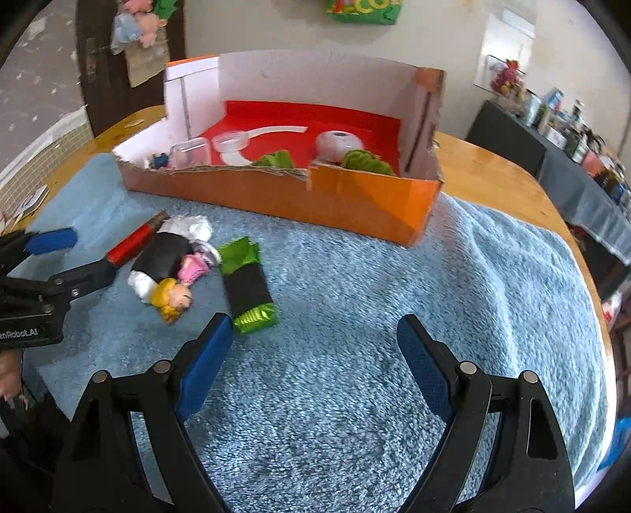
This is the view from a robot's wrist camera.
Does the camera see the orange box at 355,197 at a greater distance than the surface at 394,368?
Answer: yes
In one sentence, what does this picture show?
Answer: A robot gripper's view of a table spread with a blue towel, holding an open cardboard box with a few small items inside and a small pile of toys and wrapped objects in front of it.
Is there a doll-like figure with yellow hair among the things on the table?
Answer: Yes, a small doll-like figure with yellow hair is lying on the table.
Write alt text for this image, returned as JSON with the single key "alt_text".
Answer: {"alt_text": "Black and blue gripper jaws over a towel-covered table with an open box and small colourful objects"}
